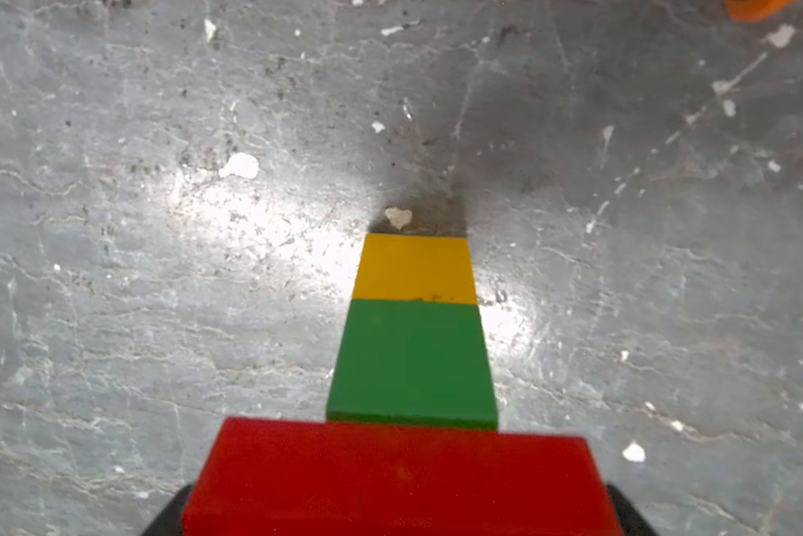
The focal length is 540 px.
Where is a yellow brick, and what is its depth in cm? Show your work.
Pixel: (408, 269)
Endpoints: (359, 266), (472, 272)
Size in the image = sqrt((472 - 359)^2 + (272 - 266)^2) = 113 px
Actual size ≈ 3.1 cm
Depth = focal length * actual size / size in the image = 540 * 3.1 / 113 = 14.8 cm
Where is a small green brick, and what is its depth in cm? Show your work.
Pixel: (413, 370)
Endpoints: (338, 359), (489, 367)
Size in the image = sqrt((489 - 338)^2 + (367 - 359)^2) = 151 px
Actual size ≈ 3.1 cm
Depth = focal length * actual size / size in the image = 540 * 3.1 / 151 = 11.1 cm
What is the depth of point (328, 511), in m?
0.08
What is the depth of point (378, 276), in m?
0.14
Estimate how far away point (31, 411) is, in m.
0.21
